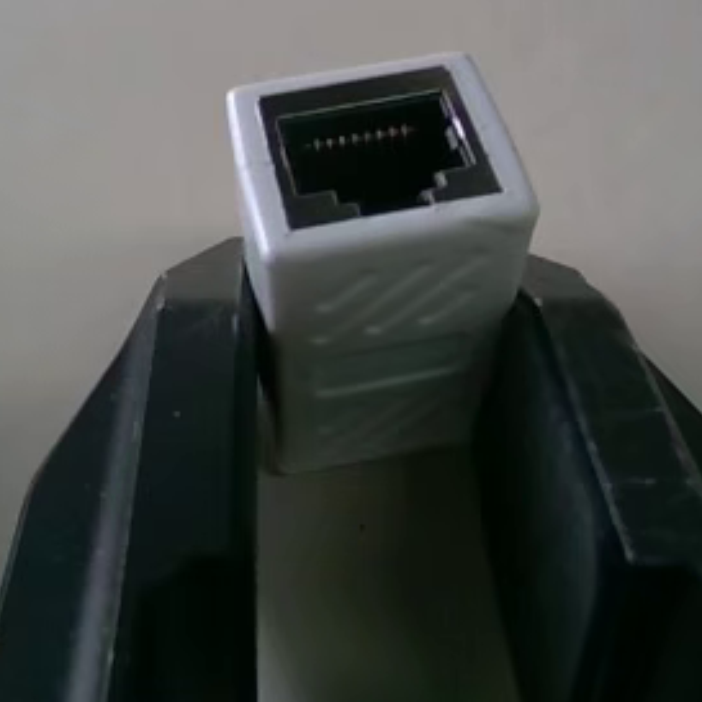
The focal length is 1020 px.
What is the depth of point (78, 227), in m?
0.117
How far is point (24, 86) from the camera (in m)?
0.132
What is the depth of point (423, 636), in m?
0.088
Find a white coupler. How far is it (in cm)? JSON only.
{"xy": [379, 219], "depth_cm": 7.3}
